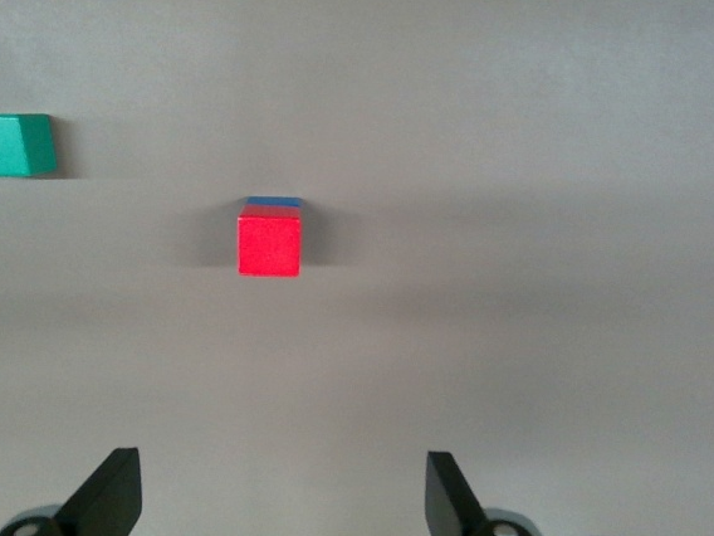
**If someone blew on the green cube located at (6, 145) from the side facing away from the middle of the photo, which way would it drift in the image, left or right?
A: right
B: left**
A

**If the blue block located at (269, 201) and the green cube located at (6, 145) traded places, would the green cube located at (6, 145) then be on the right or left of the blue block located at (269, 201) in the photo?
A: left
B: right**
B

